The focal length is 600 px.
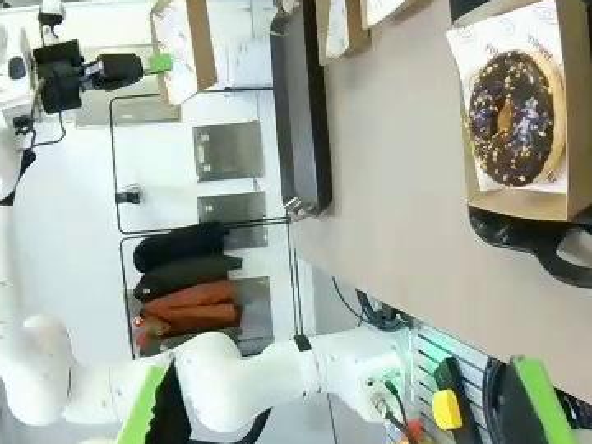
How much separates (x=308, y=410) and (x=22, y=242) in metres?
2.503

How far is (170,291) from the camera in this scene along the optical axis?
402.9 centimetres

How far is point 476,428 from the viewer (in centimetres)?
81.7

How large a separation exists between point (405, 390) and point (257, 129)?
347.6 centimetres

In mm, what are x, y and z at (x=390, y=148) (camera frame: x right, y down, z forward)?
(111, -86, 692)

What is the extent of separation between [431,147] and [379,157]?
146 mm

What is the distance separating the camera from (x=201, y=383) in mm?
998

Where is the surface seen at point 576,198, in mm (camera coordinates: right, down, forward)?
(167, -14, 329)

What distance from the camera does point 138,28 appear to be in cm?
416.7

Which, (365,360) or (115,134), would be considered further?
(115,134)

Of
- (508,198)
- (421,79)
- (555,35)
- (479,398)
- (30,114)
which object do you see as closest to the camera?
(555,35)

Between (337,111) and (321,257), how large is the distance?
28.4cm

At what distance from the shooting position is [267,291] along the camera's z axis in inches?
170.50

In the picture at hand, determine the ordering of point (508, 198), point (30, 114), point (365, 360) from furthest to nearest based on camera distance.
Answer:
1. point (365, 360)
2. point (30, 114)
3. point (508, 198)

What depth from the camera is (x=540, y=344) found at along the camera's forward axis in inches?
16.89

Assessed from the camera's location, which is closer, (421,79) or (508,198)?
(508,198)

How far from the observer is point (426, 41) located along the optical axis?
565mm

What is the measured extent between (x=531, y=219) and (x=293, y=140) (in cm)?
78.7

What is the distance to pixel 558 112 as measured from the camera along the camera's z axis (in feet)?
1.088

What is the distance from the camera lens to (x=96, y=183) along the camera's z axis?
4137 millimetres

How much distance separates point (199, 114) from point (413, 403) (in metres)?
3.546

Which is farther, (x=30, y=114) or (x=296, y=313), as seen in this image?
(x=296, y=313)

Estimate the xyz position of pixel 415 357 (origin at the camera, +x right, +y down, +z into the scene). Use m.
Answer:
(0.205, 0.237, 1.006)
